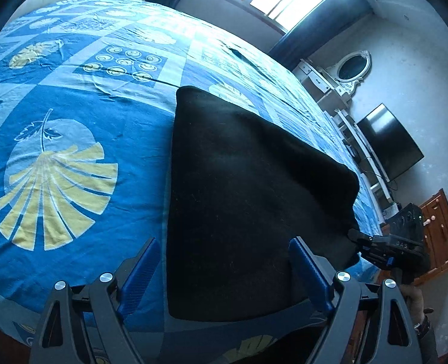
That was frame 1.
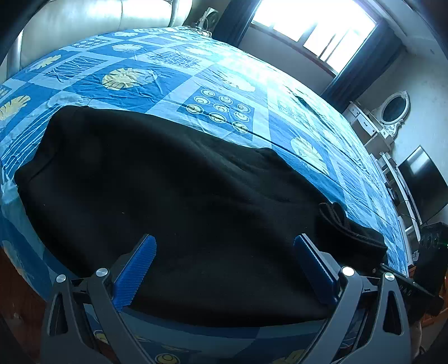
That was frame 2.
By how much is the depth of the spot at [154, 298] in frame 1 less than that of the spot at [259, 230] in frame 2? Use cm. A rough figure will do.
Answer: 6 cm.
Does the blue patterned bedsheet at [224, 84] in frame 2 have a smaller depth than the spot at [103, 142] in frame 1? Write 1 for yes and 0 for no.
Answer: 0
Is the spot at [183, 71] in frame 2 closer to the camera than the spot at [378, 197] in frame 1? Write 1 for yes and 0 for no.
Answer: 1
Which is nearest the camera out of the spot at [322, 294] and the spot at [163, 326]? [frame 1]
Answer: The spot at [322, 294].
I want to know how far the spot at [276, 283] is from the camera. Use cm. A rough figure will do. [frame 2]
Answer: About 14 cm.
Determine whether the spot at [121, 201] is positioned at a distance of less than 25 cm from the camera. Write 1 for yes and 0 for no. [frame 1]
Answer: 1
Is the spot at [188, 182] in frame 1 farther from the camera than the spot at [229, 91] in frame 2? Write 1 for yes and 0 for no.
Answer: 0
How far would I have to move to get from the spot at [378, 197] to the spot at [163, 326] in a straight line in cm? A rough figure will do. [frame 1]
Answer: About 203 cm.
